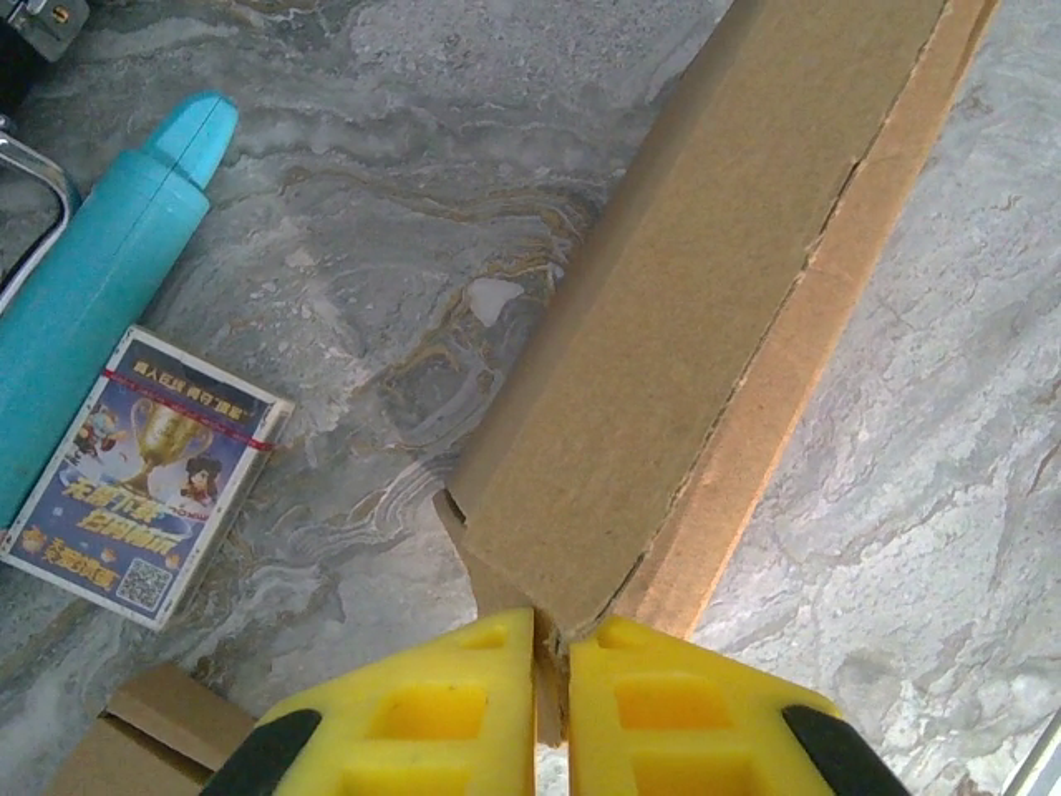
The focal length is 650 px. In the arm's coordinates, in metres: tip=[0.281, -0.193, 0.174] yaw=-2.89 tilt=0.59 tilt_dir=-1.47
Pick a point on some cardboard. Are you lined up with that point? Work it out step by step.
Cardboard: at (609, 480)
Spot straight below the gripper: (506, 545)
Offset right in the image ≈ 0.009 m
Offset up in the image ≈ 0.023 m
Image right, in the arm's axes = (cos(yaw), sin(yaw)) = (cos(-2.89), sin(-2.89)) = (-0.969, -0.249)
Image up, in the arm's axes = (-sin(yaw), cos(yaw)) = (0.249, -0.969)
Move = offset right × image right + offset up × image up = 0.009 × (-0.969, -0.249) + 0.023 × (0.249, -0.969) = (-0.003, -0.025) m
Goal = tip + move = (0.281, -0.193) + (-0.003, -0.025) = (0.278, -0.218) m
Length of the move = √((-0.003)² + (-0.025)²) = 0.025 m
Lined up (within 0.02 m)? 0.025 ≥ 0.02, so no
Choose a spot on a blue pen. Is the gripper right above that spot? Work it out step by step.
Blue pen: at (68, 310)
Spot straight below the gripper: (506, 545)
Offset right in the image ≈ -0.146 m
Offset up in the image ≈ 0.080 m
Image right, in the arm's axes = (cos(yaw), sin(yaw)) = (cos(-2.89), sin(-2.89)) = (-0.969, -0.249)
Image up, in the arm's axes = (-sin(yaw), cos(yaw)) = (0.249, -0.969)
Move = offset right × image right + offset up × image up = -0.146 × (-0.969, -0.249) + 0.080 × (0.249, -0.969) = (0.161, -0.041) m
Goal = tip + move = (0.281, -0.193) + (0.161, -0.041) = (0.442, -0.234) m
Length of the move = √(0.161² + (-0.041)²) = 0.166 m
Lined up (within 0.02 m)? 0.166 ≥ 0.02, so no
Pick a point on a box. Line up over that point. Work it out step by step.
Box: at (138, 493)
Spot straight below the gripper: (506, 545)
Offset right in the image ≈ -0.126 m
Offset up in the image ≈ 0.020 m
Image right, in the arm's axes = (cos(yaw), sin(yaw)) = (cos(-2.89), sin(-2.89)) = (-0.969, -0.249)
Image up, in the arm's axes = (-sin(yaw), cos(yaw)) = (0.249, -0.969)
Move = offset right × image right + offset up × image up = -0.126 × (-0.969, -0.249) + 0.020 × (0.249, -0.969) = (0.127, 0.012) m
Goal = tip + move = (0.281, -0.193) + (0.127, 0.012) = (0.408, -0.181) m
Length of the move = √(0.127² + 0.012²) = 0.128 m
Lined up before moving (within 0.02 m)? 0.128 ≥ 0.02, so no
